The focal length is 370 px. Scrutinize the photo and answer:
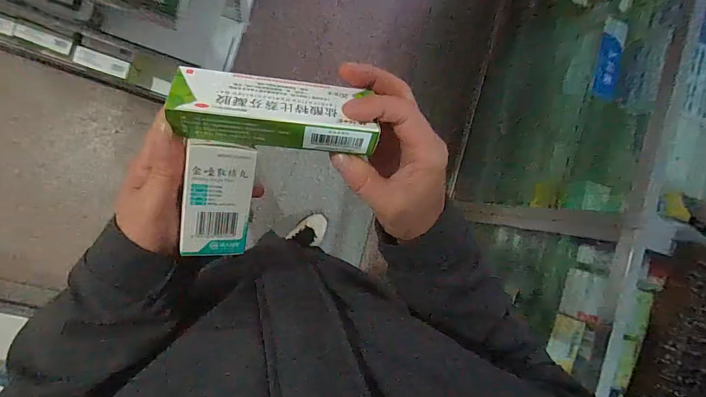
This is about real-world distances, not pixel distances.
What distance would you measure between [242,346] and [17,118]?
1377 mm

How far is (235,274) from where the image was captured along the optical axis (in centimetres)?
35.6

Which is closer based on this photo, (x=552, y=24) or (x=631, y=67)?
(x=631, y=67)

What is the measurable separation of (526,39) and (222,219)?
1.593 m

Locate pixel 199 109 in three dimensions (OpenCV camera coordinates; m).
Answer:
(-0.098, -0.056, 0.234)

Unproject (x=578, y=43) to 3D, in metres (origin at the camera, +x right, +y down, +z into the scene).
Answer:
(0.754, -0.522, 1.284)

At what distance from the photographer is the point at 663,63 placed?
916 mm

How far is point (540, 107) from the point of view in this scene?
4.497 feet

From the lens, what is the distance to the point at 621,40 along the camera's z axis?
1060mm

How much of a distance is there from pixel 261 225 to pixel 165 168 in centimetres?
17.9

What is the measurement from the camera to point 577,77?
1240mm

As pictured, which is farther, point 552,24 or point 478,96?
point 478,96

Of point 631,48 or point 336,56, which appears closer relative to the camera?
point 631,48

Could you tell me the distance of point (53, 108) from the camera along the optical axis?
1151 mm

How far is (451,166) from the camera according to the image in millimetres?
1597

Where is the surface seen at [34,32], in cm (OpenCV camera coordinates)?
(-87.7, -45.7, 99.7)

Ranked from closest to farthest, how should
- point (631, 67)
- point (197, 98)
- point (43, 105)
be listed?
point (197, 98)
point (631, 67)
point (43, 105)

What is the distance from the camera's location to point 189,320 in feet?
0.912

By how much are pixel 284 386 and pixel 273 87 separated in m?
0.192

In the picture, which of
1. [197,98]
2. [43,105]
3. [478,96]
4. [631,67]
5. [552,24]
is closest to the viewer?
[197,98]

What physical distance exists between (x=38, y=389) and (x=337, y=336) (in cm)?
20.5

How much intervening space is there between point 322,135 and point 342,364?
148mm

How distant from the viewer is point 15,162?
46.11 inches
